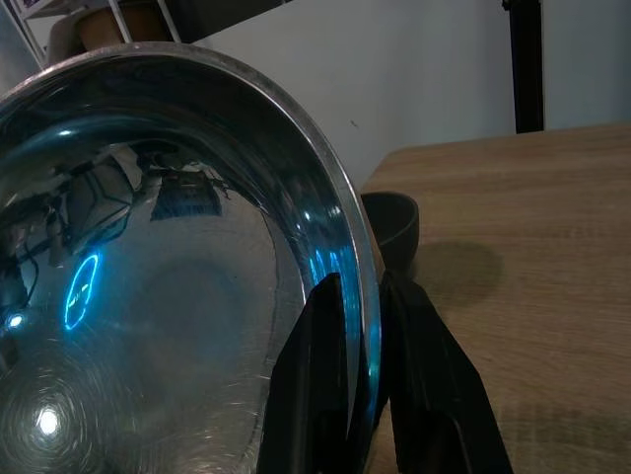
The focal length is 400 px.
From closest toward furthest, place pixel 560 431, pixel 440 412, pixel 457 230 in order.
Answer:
pixel 440 412 → pixel 560 431 → pixel 457 230

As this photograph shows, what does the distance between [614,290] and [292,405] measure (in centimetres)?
27.2

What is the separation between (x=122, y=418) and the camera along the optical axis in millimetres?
130

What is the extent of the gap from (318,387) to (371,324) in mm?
19

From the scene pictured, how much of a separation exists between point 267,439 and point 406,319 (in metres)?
0.033

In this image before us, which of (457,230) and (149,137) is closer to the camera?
(149,137)

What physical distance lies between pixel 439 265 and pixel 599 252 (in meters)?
0.113

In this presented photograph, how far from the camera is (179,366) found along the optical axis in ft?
0.425

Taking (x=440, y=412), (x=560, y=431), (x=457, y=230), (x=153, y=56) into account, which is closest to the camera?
(x=440, y=412)

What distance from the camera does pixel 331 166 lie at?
0.087 m

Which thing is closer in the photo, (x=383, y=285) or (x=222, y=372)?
(x=383, y=285)

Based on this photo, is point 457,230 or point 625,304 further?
point 457,230

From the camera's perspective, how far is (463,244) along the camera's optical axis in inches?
13.71

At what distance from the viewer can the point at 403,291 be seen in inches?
3.29

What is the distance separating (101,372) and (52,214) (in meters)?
0.061

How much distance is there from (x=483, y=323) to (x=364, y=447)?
0.213 metres

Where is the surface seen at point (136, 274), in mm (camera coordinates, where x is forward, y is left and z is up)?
(143, 64, -16)

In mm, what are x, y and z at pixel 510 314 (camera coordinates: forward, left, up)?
(262, -129, -56)

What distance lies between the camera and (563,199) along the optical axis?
1.216 feet

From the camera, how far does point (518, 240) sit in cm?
33.2

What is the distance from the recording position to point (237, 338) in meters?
0.126

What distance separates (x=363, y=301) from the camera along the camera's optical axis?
8.2 centimetres

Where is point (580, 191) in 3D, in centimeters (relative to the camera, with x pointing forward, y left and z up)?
(37.7, -25.2, 3.6)
